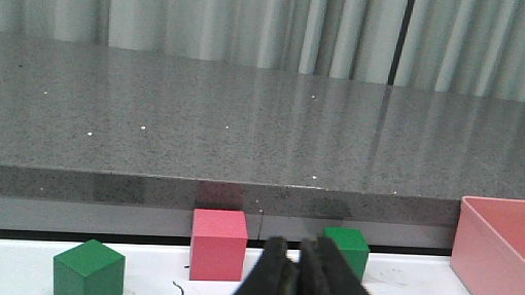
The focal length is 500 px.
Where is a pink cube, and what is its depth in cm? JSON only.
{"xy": [218, 241], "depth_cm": 55.8}
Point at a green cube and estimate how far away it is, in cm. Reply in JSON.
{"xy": [89, 271], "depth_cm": 48.3}
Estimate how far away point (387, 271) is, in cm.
65.8
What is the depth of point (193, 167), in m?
0.631
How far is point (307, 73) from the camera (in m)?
1.253
